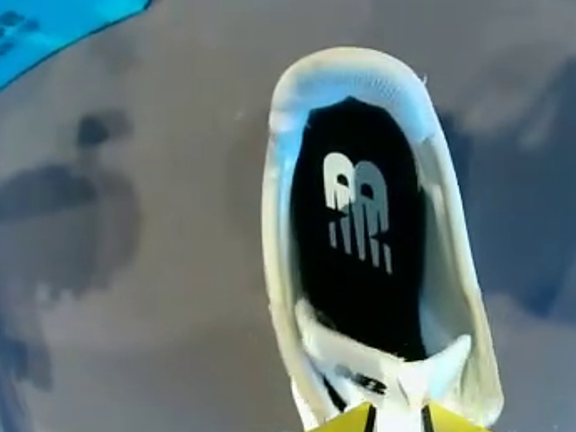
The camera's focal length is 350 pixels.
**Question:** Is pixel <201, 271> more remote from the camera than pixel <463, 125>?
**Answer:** Yep

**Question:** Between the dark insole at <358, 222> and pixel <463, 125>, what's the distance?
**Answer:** Roughly 93 mm

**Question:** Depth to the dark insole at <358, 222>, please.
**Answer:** Roughly 162 mm

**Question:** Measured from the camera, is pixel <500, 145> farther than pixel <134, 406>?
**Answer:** Nope

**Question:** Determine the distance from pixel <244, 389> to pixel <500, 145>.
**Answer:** Roughly 234 mm

